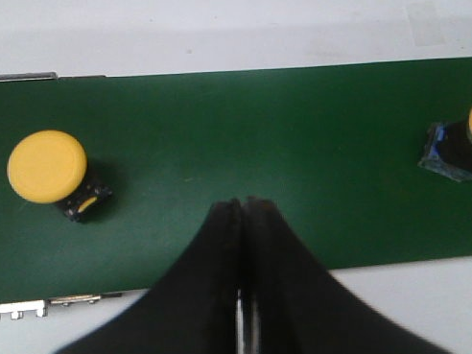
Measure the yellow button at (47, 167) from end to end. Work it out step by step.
Real size ≈ 4.0 cm
Opposite edges: (31, 134), (62, 198)
Apparent size = √((62 − 31)² + (198 − 134)²) = 71 px
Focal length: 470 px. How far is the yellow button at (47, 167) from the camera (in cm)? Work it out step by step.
Distance = focal length × real size ÷ apparent size = 470 × 4.0 ÷ 71 = 26.5 cm
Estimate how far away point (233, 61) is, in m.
0.424
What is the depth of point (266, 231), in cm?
10.0
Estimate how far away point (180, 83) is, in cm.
34.2
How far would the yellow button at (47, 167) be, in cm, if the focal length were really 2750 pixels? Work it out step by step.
Distance = focal length × real size ÷ apparent size = 2750 × 4.0 ÷ 71 = 154.9 cm
